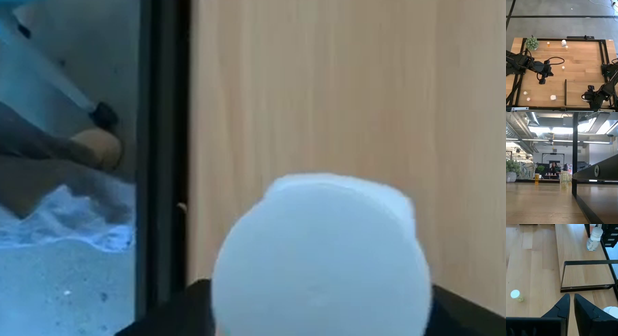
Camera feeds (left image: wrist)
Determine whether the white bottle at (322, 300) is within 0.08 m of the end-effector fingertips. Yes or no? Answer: Yes.
